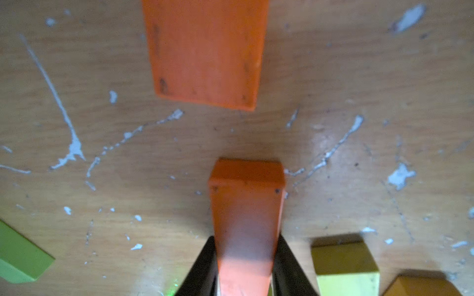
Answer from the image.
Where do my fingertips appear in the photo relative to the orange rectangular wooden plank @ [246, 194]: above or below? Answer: below
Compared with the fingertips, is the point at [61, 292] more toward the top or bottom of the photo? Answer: bottom
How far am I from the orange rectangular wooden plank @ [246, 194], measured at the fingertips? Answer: 4.7 cm
